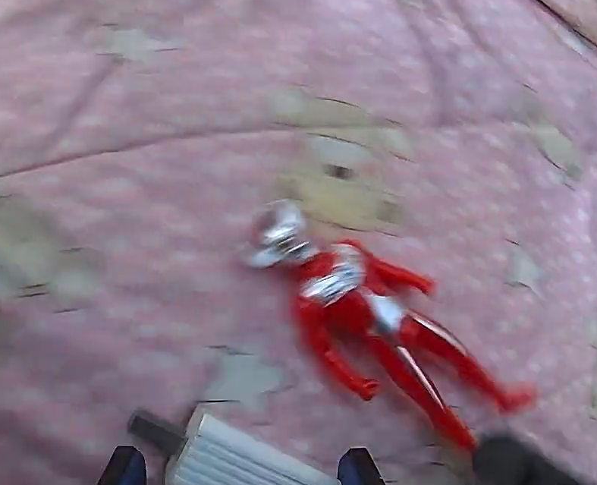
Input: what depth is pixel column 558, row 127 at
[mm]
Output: Around 219 mm.
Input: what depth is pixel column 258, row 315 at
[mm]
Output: Around 148 mm.
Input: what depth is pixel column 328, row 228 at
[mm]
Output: Around 166 mm.
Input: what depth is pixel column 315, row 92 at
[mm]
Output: Around 181 mm.
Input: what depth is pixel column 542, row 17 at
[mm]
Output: Around 230 mm.
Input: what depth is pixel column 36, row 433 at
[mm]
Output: Around 114 mm.
